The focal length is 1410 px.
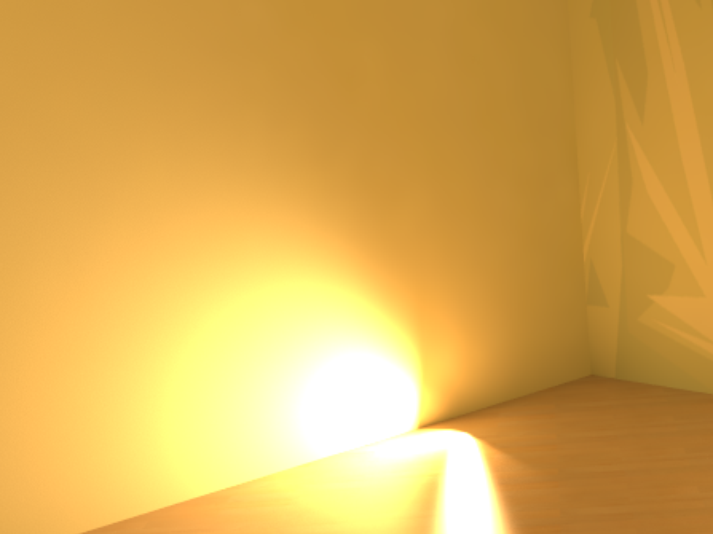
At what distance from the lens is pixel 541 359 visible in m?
5.25

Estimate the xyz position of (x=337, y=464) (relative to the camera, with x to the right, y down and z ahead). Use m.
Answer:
(-0.06, 0.64, 4.56)

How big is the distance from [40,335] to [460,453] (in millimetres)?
1363

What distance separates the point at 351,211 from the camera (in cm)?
466

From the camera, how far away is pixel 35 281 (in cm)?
402

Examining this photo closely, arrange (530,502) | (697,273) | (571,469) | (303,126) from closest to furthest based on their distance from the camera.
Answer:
(530,502)
(571,469)
(303,126)
(697,273)

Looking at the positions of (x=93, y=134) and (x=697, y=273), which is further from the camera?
(x=697, y=273)

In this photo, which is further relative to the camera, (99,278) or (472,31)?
(472,31)

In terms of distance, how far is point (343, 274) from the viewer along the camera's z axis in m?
4.66

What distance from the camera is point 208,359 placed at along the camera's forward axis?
14.3ft

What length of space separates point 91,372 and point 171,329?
0.28 meters

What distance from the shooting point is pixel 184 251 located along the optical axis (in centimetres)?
429

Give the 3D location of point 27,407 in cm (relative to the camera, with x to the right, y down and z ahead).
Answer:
(-90, 39, 402)

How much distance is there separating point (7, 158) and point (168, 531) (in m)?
1.11

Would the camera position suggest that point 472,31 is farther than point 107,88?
Yes

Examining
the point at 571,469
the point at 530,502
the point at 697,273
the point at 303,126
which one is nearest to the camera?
the point at 530,502

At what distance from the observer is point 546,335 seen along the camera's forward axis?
526cm

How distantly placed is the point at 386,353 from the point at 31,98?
1.46 metres

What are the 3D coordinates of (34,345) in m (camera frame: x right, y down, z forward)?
(-0.88, 0.22, 4.02)

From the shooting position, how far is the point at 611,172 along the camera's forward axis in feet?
17.0

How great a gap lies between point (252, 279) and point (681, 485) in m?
1.46

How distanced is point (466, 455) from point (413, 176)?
3.18ft

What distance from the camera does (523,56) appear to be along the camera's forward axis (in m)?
5.09
